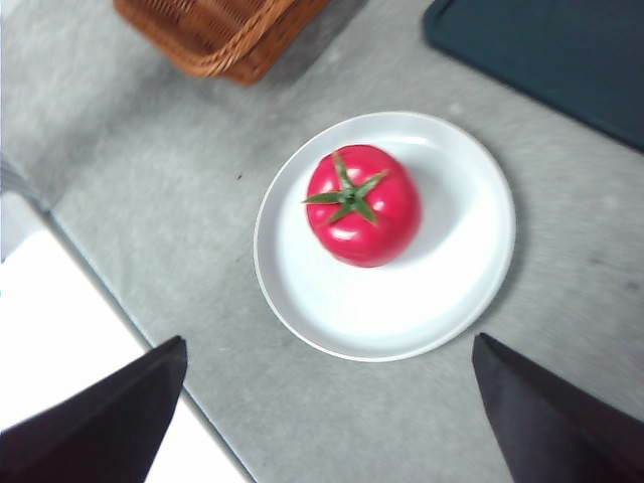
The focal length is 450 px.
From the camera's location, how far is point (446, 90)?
356 mm

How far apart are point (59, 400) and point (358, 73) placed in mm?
379

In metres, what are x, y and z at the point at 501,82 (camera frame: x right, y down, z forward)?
(0.128, -0.118, 0.339)

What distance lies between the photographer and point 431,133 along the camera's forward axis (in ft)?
1.097

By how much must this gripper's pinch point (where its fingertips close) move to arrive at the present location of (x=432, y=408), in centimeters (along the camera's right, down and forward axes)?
(6.4, 7.7, 16.5)

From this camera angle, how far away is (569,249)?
29.0 centimetres

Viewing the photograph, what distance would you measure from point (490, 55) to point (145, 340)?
35.9 centimetres

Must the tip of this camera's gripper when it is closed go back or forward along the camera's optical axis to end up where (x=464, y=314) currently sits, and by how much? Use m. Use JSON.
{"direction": "forward", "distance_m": 0.164}

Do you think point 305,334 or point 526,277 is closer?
point 526,277

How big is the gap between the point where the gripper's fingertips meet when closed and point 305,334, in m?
0.197

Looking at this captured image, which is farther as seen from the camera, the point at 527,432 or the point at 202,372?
the point at 202,372

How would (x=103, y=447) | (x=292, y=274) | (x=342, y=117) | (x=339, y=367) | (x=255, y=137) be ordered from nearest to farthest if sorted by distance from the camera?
1. (x=103, y=447)
2. (x=339, y=367)
3. (x=292, y=274)
4. (x=342, y=117)
5. (x=255, y=137)

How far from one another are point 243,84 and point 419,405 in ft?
1.051

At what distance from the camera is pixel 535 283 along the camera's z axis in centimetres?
29.0

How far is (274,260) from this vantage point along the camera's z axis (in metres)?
0.349

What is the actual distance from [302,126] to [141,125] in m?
0.183

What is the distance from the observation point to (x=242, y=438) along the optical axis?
1.064 feet

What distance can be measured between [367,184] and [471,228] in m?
0.084

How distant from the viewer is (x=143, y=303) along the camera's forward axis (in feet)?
1.286

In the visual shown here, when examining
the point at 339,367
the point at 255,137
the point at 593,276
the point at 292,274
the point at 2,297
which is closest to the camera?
the point at 593,276

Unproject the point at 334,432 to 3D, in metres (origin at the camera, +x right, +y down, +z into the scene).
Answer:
(0.003, 0.128, 0.304)

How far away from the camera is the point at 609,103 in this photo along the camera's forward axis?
0.304 meters

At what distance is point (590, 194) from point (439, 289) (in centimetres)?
11.4

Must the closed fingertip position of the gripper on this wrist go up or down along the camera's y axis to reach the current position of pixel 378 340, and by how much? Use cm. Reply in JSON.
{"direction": "down", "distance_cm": 3.8}

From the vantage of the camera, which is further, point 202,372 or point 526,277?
point 202,372

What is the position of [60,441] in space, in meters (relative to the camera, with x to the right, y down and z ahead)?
(-0.044, 0.033, 0.074)

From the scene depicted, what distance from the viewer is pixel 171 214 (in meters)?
0.413
